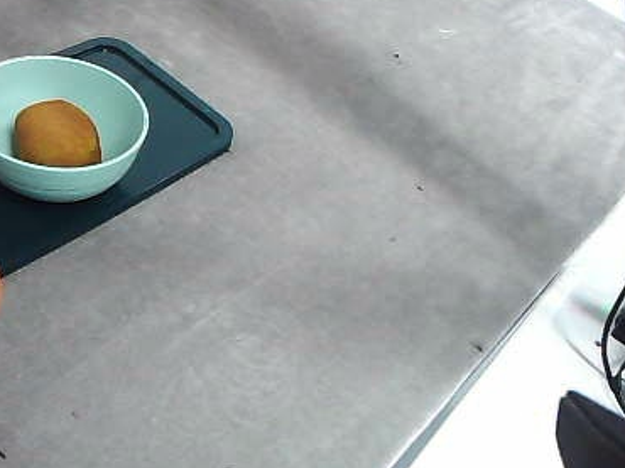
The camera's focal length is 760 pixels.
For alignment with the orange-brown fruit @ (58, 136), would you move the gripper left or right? It's left for the orange-brown fruit @ (58, 136).
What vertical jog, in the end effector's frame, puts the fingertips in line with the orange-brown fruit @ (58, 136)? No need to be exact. It's 5 cm down in the gripper's frame.
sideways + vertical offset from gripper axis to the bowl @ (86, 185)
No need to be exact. It's 13 cm left and 8 cm down.
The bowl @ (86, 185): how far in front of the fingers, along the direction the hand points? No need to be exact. Close to 38 cm.
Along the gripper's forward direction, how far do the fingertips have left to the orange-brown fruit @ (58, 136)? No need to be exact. Roughly 40 cm ahead of the tips.
